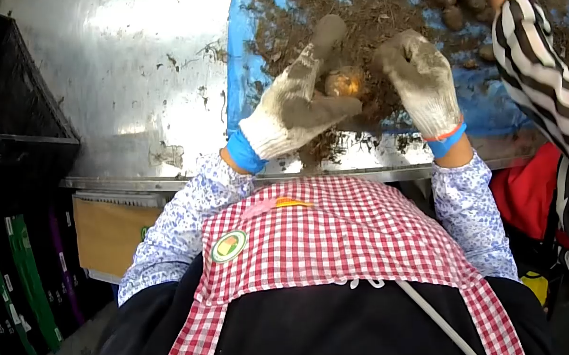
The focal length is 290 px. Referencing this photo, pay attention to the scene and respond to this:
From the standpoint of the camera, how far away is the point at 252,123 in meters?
0.301

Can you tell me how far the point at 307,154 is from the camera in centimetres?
48.8

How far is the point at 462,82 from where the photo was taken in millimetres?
443

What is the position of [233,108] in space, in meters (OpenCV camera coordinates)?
(-0.089, -0.118, 0.494)

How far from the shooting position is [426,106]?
0.864 feet

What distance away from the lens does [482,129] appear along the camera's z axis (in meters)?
0.453

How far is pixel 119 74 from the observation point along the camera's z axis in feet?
1.678

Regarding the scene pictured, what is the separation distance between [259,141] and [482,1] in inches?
19.41

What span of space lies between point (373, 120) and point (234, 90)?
24.4cm

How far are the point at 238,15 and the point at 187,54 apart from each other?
12.0 centimetres

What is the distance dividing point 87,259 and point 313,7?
103.7 centimetres

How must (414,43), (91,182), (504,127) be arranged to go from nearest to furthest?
(414,43) → (504,127) → (91,182)

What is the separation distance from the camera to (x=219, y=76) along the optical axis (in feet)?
1.597

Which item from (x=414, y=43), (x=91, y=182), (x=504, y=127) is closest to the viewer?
(x=414, y=43)

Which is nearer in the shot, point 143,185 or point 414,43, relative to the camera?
point 414,43

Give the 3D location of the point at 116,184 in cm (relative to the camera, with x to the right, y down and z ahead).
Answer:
(-33.9, 2.5, 51.9)

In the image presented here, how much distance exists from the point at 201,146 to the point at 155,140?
0.101 metres

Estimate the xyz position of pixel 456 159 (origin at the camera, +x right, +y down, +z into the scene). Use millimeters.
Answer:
(194, -15, 288)

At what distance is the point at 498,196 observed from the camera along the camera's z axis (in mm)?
502

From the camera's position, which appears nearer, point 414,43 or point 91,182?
point 414,43

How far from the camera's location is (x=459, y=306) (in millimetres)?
180

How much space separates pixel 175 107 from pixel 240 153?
269 millimetres
